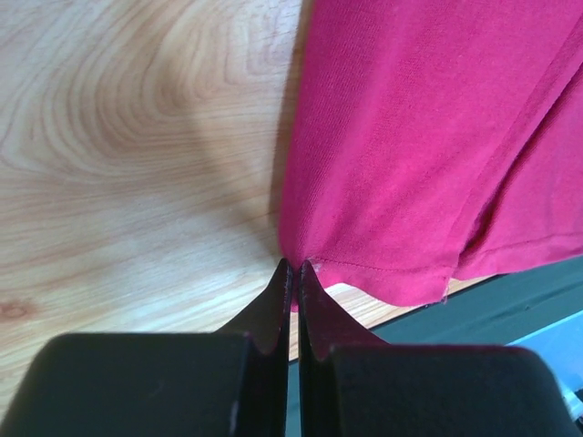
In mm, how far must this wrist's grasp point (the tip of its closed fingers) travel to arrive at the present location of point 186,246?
45

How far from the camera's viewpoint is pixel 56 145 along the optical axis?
9.3 cm

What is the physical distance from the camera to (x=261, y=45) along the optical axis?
0.094m

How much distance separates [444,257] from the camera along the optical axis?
18.3 cm

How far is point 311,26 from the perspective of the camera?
94 mm

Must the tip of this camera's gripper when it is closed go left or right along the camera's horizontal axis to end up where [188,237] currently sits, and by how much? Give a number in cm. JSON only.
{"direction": "left", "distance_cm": 3.8}

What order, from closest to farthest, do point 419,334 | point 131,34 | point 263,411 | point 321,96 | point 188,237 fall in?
1. point 263,411
2. point 131,34
3. point 321,96
4. point 188,237
5. point 419,334

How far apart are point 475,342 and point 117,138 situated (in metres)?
0.295

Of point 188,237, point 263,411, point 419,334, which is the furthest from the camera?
point 419,334

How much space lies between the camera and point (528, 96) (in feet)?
0.451

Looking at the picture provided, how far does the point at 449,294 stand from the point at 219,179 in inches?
6.84

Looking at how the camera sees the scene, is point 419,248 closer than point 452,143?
No

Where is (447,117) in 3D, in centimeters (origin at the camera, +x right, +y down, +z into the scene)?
(5.5, -3.8, 13.0)

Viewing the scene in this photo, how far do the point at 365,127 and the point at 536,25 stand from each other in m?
0.068

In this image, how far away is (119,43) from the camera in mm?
83

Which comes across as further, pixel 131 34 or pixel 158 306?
pixel 158 306

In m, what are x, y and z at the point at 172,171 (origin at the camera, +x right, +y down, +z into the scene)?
(-0.038, -0.015, 0.109)

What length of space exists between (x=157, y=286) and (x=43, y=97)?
0.250 feet

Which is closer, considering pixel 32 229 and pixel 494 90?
pixel 32 229

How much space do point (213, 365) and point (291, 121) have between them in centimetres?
9.1

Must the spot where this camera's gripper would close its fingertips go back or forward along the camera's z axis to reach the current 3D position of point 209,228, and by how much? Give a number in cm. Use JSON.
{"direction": "back", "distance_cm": 2.1}

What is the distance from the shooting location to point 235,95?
100 millimetres

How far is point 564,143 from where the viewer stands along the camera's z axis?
6.36 inches

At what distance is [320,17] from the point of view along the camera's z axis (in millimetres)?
93

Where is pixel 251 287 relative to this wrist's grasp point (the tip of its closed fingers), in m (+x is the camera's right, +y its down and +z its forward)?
(-0.019, 0.009, 0.007)

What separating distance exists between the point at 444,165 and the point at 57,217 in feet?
0.455

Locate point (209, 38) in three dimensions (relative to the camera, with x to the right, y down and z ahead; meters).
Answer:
(-0.022, -0.046, 0.089)
